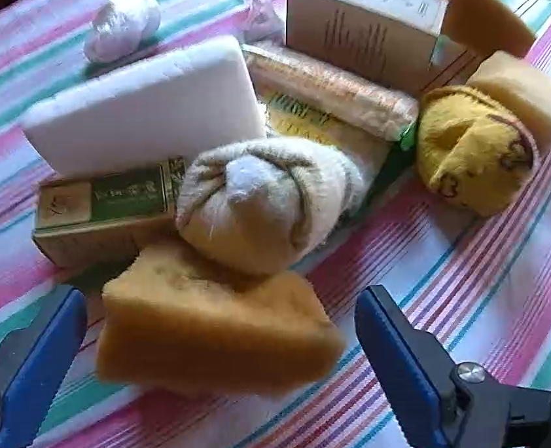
Comparing the surface at (285, 414) with the surface at (550, 278), the nearer to the camera is the surface at (285, 414).
The distance between the lens and the surface at (243, 88) is 0.146 m.
distance from the surface at (550, 278) to the surface at (292, 321) is roughly 0.159 m
Of the surface at (292, 321) and the surface at (83, 378), the shallower in depth is the surface at (292, 321).
Measured from the camera, the farther of the surface at (276, 2) and the surface at (164, 252) is the surface at (276, 2).
The distance from the surface at (276, 2) to the surface at (164, 252) is 0.235 m.
From the surface at (285, 414) to the surface at (83, 378) it is 0.083 m.
